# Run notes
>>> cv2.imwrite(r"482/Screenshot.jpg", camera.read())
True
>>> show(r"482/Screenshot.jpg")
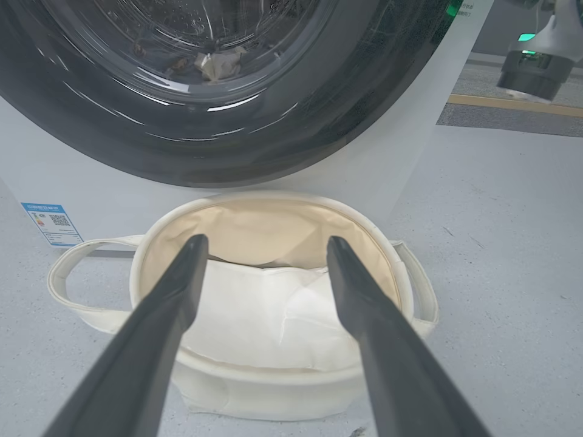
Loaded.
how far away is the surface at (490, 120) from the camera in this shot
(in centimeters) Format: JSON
{"result_cm": 110.3}
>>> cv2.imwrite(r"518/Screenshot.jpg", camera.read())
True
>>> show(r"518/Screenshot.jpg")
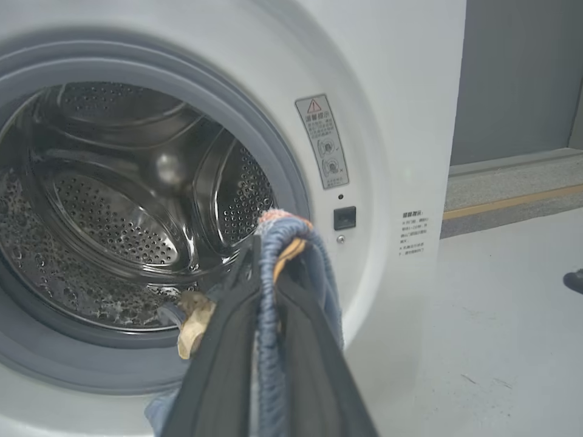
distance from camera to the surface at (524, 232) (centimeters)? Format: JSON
{"result_cm": 112.7}
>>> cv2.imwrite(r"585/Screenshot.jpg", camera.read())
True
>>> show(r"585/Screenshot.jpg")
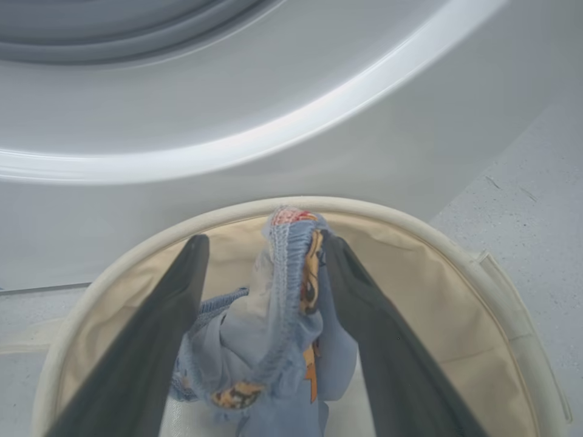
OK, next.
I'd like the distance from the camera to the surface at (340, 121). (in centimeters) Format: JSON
{"result_cm": 18.6}
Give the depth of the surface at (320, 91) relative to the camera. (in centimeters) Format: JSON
{"result_cm": 18.4}
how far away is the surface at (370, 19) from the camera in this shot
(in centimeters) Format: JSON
{"result_cm": 15.0}
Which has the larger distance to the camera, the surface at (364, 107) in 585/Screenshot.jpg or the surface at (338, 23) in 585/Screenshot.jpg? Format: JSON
{"result": "surface at (364, 107) in 585/Screenshot.jpg"}
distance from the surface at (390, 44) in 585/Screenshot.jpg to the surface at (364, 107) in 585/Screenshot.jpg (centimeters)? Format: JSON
{"result_cm": 3.6}
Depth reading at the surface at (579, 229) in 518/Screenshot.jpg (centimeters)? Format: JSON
{"result_cm": 110.7}
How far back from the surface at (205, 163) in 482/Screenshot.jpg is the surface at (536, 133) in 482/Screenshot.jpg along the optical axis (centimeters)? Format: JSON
{"result_cm": 74.6}
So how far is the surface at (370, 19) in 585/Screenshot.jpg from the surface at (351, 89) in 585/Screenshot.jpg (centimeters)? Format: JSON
{"result_cm": 3.9}
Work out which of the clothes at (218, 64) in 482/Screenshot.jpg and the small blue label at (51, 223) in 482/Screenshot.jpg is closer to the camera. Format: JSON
{"result": "clothes"}
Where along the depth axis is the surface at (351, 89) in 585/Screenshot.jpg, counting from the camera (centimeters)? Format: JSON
{"result_cm": 18.1}
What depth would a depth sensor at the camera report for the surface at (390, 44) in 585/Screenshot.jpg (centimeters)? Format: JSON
{"result_cm": 16.1}
